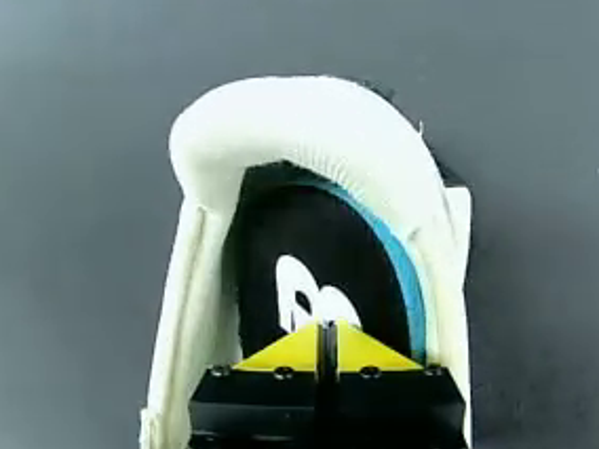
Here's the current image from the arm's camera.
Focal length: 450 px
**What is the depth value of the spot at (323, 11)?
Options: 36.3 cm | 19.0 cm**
19.0 cm

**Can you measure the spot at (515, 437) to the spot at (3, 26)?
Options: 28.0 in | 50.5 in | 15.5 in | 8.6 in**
15.5 in

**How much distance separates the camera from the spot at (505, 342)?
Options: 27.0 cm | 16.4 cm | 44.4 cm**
16.4 cm

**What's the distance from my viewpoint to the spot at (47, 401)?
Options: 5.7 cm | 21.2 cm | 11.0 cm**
21.2 cm

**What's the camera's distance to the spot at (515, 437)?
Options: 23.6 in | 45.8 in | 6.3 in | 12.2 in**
6.3 in

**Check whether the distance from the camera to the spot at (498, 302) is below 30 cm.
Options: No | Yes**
Yes

